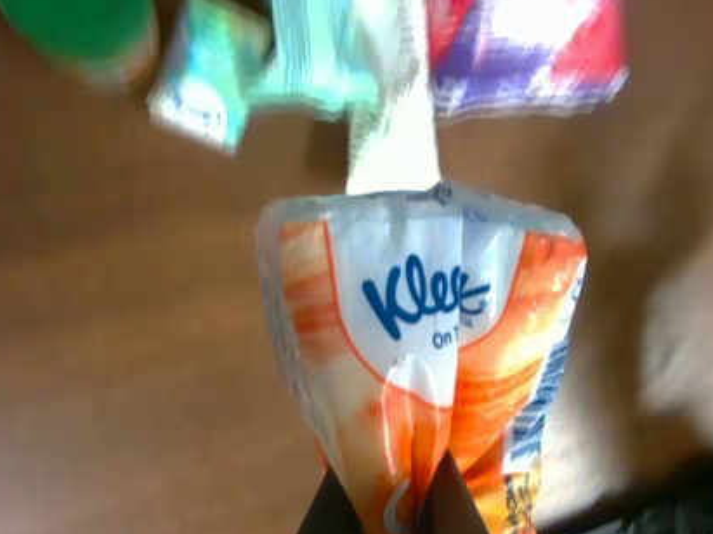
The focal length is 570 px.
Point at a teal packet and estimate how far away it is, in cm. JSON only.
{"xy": [214, 65], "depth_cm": 32.9}
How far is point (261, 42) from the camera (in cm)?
33.7
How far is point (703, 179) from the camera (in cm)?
49.2
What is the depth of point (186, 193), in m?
0.364
